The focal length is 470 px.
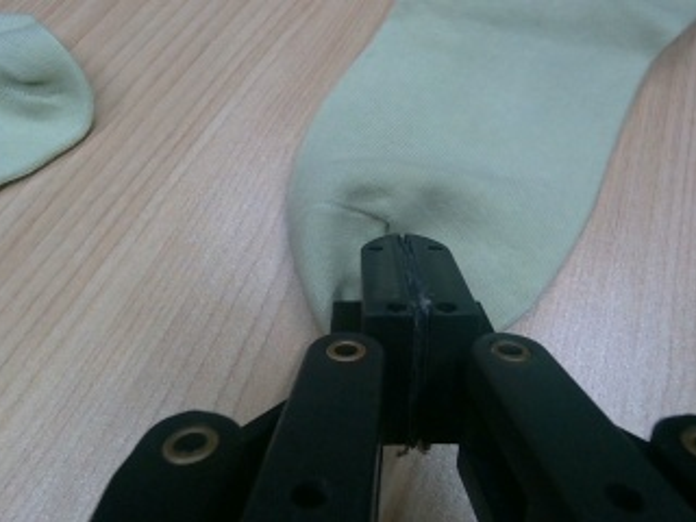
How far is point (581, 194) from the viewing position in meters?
0.121

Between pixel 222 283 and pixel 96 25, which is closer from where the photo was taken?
pixel 222 283

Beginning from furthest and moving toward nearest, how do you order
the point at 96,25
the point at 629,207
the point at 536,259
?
the point at 96,25 → the point at 629,207 → the point at 536,259

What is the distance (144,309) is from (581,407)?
9.7 centimetres

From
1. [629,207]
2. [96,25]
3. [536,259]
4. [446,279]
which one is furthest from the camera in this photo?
[96,25]

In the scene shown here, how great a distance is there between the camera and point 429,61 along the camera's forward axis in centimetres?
14.4

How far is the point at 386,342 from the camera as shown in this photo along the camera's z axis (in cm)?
7.5

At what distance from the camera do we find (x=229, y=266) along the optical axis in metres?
0.120

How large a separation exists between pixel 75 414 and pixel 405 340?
7.7 centimetres

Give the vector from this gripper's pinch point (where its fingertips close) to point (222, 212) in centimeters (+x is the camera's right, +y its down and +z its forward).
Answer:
(-4.5, -2.1, 1.5)

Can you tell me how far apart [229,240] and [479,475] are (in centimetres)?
8.3

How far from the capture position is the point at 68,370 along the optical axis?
0.108 m

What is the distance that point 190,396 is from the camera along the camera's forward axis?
104 millimetres

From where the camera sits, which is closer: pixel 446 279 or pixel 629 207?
pixel 446 279

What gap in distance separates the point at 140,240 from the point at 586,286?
0.373ft

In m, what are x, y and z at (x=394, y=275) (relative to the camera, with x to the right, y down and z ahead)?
(0.008, 0.003, 0.085)

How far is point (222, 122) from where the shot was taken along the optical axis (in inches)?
5.69

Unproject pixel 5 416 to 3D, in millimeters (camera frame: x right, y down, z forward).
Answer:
(-74, 34, 103)

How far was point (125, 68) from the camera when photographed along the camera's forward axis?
158mm

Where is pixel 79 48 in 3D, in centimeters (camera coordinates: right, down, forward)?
(-9.3, -7.3, 16.3)

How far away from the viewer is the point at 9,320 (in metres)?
0.114

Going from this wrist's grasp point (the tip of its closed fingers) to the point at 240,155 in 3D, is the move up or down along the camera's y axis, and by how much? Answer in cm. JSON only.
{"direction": "up", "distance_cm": 3.8}

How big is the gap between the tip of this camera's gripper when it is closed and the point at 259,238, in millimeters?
39

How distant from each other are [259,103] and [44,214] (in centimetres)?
6.9

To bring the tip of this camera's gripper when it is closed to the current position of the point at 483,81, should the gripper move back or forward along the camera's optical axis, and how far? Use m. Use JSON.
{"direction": "forward", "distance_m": 0.025}

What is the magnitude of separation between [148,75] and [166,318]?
89 mm

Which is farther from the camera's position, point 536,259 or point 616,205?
point 616,205
